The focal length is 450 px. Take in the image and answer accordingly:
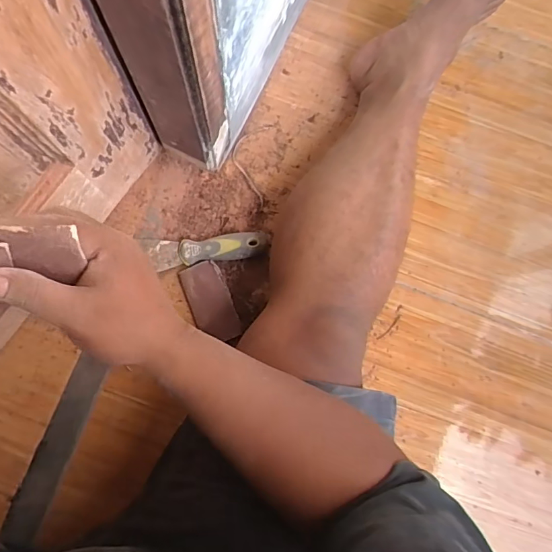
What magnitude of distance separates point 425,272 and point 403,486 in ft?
1.048

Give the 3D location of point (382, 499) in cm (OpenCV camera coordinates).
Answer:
(7.6, 16.0, 32.3)

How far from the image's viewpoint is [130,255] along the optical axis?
0.309 meters

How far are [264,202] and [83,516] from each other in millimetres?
443

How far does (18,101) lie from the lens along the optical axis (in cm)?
33.3

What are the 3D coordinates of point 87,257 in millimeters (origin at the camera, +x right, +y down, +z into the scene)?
(-123, -12, 296)

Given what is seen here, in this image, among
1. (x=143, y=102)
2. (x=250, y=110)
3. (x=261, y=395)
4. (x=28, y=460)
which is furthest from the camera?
(x=250, y=110)

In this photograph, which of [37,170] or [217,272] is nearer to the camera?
[37,170]

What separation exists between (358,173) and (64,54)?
30.2cm

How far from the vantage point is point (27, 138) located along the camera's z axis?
1.246 ft

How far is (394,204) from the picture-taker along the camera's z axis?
1.640ft

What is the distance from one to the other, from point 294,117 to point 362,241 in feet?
0.749

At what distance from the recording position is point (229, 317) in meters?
0.554

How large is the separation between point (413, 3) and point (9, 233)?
2.037 feet

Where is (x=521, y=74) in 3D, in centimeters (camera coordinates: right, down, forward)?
(34.4, -28.2, 63.6)

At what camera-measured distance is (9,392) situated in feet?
1.717

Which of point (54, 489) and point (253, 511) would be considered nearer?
point (253, 511)

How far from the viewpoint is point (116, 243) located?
0.305 m

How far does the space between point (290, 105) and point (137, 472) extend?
1.647 ft

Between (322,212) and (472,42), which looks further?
(472,42)

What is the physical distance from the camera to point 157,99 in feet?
1.458

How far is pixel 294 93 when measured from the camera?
609mm

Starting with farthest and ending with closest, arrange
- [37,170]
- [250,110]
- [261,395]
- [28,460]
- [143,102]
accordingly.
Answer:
[250,110] → [28,460] → [143,102] → [37,170] → [261,395]
